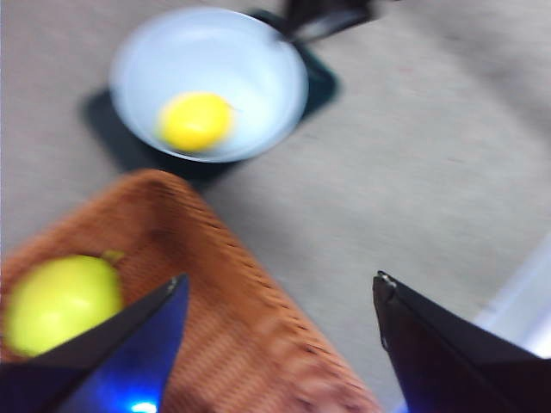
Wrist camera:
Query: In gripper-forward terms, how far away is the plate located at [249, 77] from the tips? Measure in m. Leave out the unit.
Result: 0.390
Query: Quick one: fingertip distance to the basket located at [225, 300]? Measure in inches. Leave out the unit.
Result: 9.6
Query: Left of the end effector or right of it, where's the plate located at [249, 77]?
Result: left
